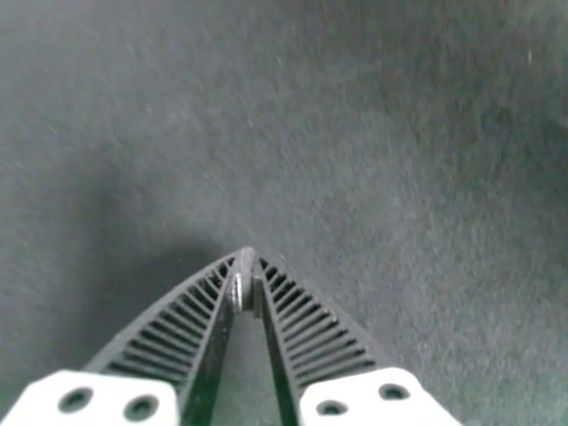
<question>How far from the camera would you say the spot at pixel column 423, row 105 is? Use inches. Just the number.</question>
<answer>6.8</answer>
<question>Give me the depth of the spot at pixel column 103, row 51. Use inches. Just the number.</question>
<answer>8.5</answer>
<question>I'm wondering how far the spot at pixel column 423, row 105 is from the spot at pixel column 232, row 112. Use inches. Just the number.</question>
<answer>3.4</answer>
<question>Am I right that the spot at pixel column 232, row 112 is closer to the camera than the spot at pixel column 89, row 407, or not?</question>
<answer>no</answer>
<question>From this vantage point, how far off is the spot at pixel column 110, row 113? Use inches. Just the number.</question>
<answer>8.1</answer>
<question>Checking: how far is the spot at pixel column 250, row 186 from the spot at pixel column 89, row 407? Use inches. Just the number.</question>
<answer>4.7</answer>
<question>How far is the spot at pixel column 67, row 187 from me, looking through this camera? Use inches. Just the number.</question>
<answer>7.9</answer>
